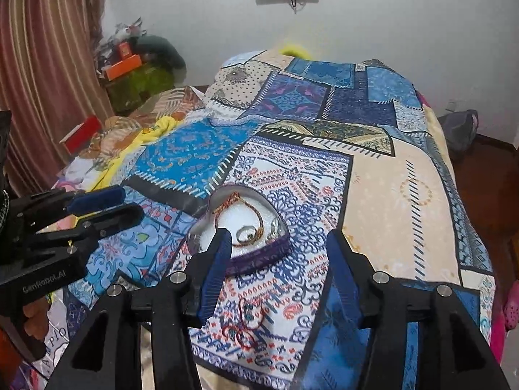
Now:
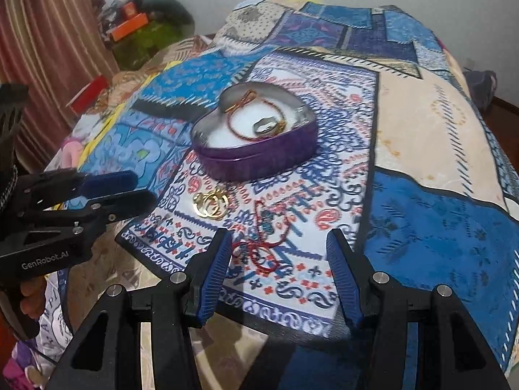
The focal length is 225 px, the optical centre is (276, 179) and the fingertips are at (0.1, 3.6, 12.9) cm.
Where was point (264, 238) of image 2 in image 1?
[246, 323]
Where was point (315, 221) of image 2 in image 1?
[283, 312]
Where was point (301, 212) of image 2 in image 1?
[273, 305]
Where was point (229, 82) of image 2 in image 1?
[216, 170]
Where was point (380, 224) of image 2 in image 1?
[332, 315]
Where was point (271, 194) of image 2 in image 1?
[251, 289]
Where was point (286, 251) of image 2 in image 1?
[261, 334]
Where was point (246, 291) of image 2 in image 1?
[234, 361]
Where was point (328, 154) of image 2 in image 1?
[297, 254]
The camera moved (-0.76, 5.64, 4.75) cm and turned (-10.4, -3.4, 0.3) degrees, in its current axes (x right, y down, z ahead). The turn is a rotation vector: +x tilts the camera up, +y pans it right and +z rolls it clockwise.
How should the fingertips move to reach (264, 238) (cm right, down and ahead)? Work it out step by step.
Match in image 1: (246, 323)
Lens distortion: too large to triangulate
Estimated depth ~ 13.9 cm
Right of the camera = (x - centre x) * depth / focal length = (264 - 276) * 13.9 / 225 = -0.7 cm
Down from the camera = (y - centre y) * depth / focal length = (238 - 179) * 13.9 / 225 = 3.6 cm
From the fingertips = (right, down, depth) - fingertips = (-0.7, 3.6, 13.9) - (0.1, 3.6, 12.9) = (-0.8, 0.0, 1.0) cm
Would closing now pinch that exact spot? maybe
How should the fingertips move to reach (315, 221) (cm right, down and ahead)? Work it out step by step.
Match in image 1: (283, 312)
Lens distortion: too large to triangulate
Estimated depth ~ 14.0 cm
Right of the camera = (x - centre x) * depth / focal length = (315 - 276) * 14.0 / 225 = 2.4 cm
Down from the camera = (y - centre y) * depth / focal length = (221 - 179) * 14.0 / 225 = 2.6 cm
From the fingertips = (right, down, depth) - fingertips = (2.4, 2.6, 14.0) - (0.1, 3.6, 12.9) = (2.3, -1.0, 1.1) cm
Would closing now pinch that exact spot? maybe
